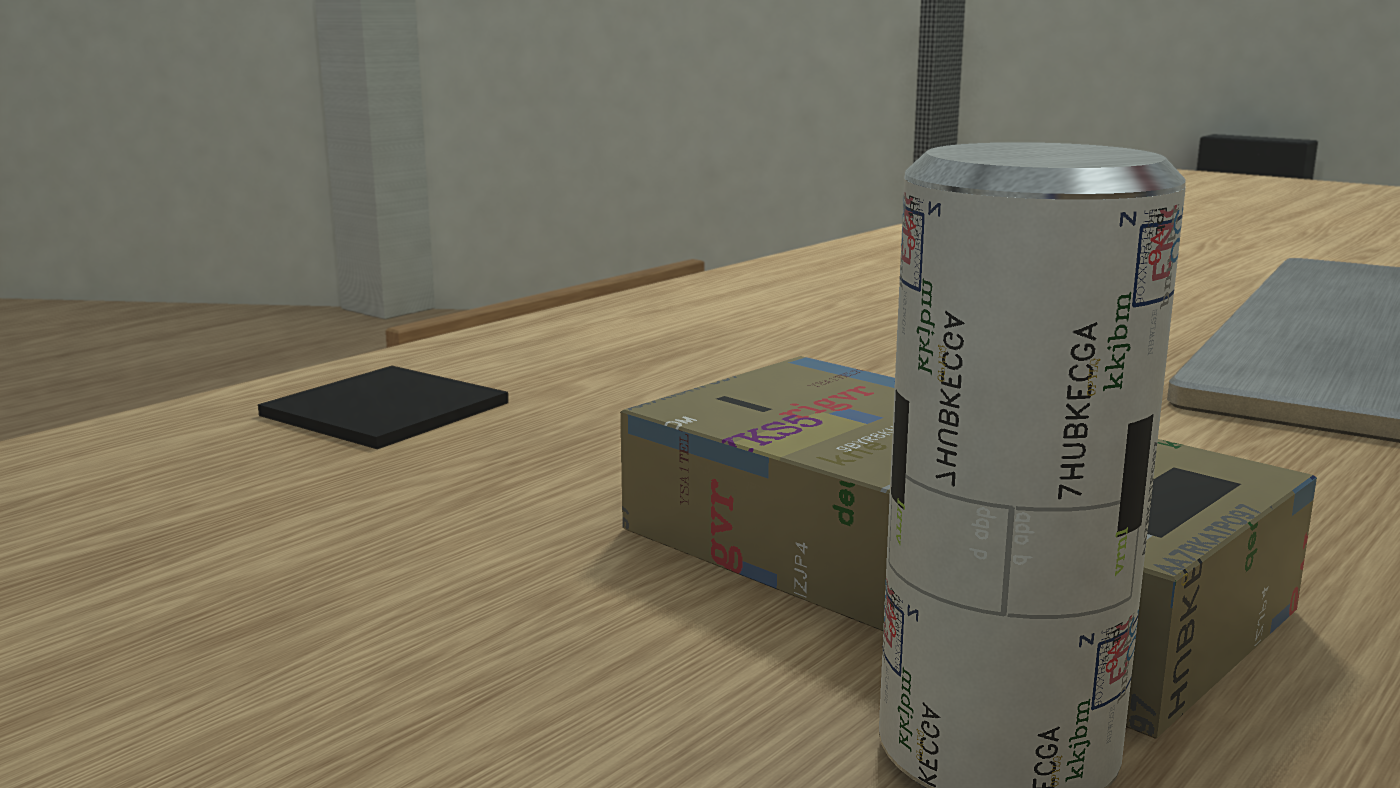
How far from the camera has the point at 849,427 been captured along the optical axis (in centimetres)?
37.9

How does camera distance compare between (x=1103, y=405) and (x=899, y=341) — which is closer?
(x=1103, y=405)

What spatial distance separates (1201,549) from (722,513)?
0.136 m

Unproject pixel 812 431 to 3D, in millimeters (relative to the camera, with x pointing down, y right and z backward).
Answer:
(11, 33, -376)

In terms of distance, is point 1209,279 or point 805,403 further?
point 1209,279

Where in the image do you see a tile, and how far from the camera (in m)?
(383, 406), 0.518 m

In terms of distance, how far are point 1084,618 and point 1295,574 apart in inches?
5.14

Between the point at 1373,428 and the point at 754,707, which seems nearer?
the point at 754,707

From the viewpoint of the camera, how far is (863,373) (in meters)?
0.435

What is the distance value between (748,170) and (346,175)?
1.117 m

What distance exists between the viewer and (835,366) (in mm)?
444

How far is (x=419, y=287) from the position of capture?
362.7 centimetres

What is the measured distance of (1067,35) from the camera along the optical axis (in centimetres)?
328.5

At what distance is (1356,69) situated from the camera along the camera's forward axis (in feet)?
10.610

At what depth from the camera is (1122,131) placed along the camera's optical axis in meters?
3.339

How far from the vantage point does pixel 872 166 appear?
343.5 centimetres

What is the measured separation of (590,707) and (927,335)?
0.128 metres

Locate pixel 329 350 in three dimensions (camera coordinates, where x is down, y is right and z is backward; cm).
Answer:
(-11.1, -94.9, -323.9)
